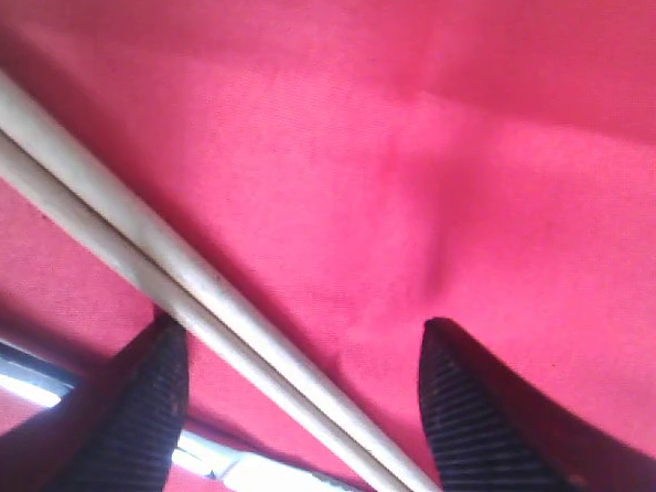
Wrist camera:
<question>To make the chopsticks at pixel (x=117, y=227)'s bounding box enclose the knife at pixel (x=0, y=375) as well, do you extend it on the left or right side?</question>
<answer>Left</answer>
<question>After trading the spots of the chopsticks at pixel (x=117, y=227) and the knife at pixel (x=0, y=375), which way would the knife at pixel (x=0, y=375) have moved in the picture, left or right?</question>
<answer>Right</answer>
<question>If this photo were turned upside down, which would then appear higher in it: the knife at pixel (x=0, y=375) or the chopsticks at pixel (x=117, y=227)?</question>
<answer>The knife</answer>
